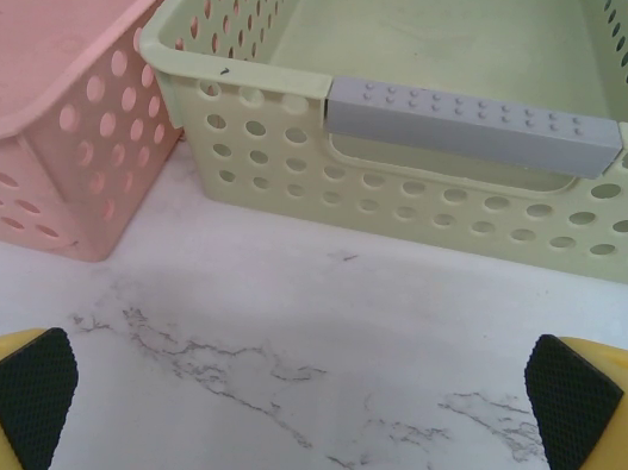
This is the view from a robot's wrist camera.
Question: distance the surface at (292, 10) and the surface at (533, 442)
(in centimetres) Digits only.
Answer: 27.8

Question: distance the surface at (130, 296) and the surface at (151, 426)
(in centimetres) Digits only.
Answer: 5.1

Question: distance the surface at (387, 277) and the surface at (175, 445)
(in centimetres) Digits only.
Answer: 10.0

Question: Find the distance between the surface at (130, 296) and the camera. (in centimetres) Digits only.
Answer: 18.2

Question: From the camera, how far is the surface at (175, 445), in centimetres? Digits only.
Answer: 15.3

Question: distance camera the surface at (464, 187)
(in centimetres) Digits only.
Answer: 16.3

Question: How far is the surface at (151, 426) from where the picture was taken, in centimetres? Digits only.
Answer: 15.5

